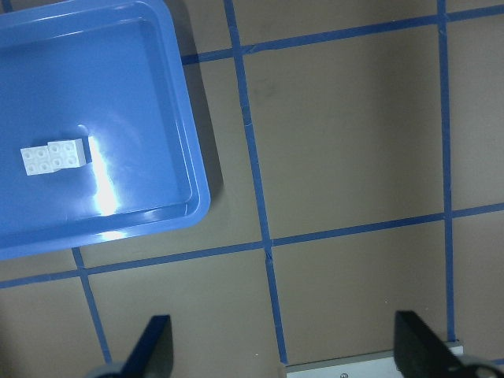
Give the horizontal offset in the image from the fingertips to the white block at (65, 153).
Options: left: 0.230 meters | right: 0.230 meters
left: 0.230 meters
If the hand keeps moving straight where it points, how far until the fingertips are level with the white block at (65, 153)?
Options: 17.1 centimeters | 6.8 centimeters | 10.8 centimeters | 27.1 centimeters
27.1 centimeters
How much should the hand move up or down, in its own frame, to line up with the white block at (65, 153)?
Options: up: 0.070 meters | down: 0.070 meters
up: 0.070 meters
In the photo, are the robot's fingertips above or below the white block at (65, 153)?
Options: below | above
below
